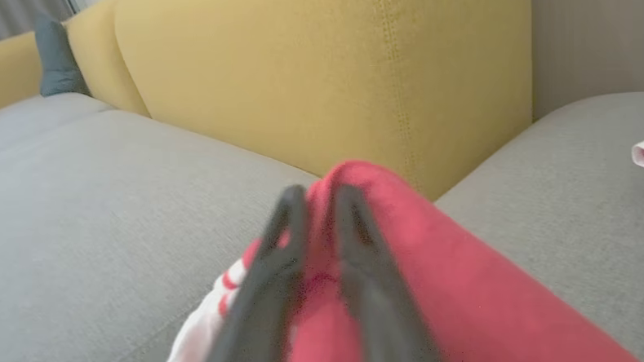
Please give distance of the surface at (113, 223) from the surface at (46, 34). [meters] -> 1.806
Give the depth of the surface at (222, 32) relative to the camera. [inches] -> 25.1
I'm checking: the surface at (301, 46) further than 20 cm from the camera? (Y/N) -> Y.
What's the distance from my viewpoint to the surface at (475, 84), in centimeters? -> 48.2
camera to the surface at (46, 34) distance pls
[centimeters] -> 178.3
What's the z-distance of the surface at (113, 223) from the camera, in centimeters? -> 49.1
